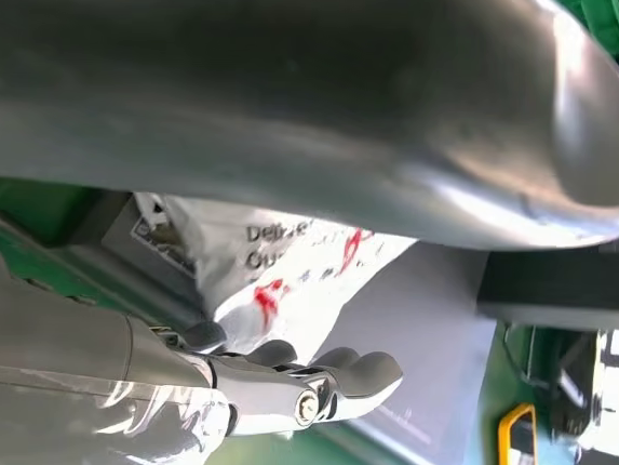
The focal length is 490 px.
(1) What's the distance to the point at 406,444 from the camera position? [millimetres] Return JSON.
Solution: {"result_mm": 372}
(2) What's the distance to the point at 470,334 from the camera position? [millimetres] Return JSON.
Solution: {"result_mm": 444}
(3) What's the distance to the point at 447,283 from the camera position? [millimetres] Return JSON.
Solution: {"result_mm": 419}
